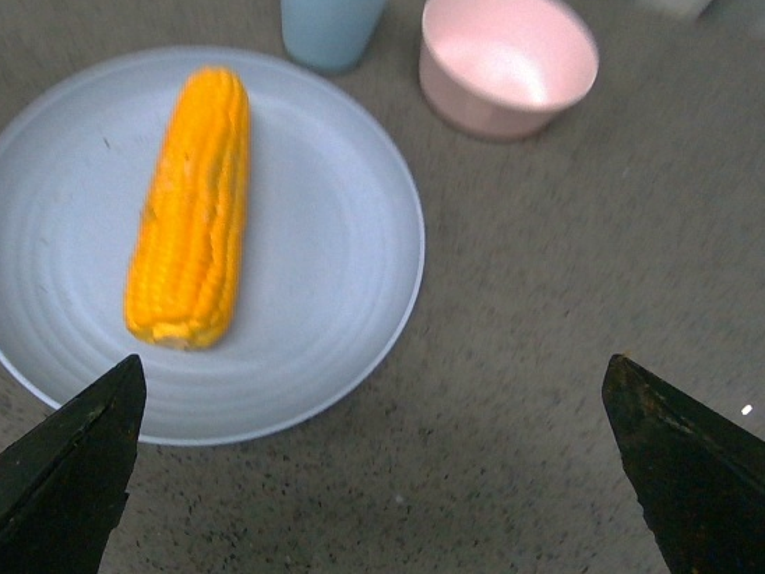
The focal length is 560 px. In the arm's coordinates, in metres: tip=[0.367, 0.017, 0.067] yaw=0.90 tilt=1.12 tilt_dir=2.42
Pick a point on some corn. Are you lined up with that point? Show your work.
Corn: at (186, 259)
Spot straight below the gripper: (285, 514)
Gap right in the picture ≈ -0.052 m
Gap up in the picture ≈ 0.090 m
Picture right, in the arm's axes = (cos(yaw), sin(yaw)) = (cos(0.90), sin(0.90)) = (0.622, 0.783)
Picture up, in the arm's axes = (-sin(yaw), cos(yaw)) = (-0.783, 0.622)
Move = gap right * picture right + gap up * picture up = -0.052 * (0.622, 0.783) + 0.090 * (-0.783, 0.622) = (-0.103, 0.015) m
Target = tip + move = (0.367, 0.017) + (-0.103, 0.015) = (0.264, 0.032) m
Length of the move = sqrt((-0.103)^2 + 0.015^2) = 0.104 m
Lined up (within 0.02 m)? 0.104 >= 0.02, so no
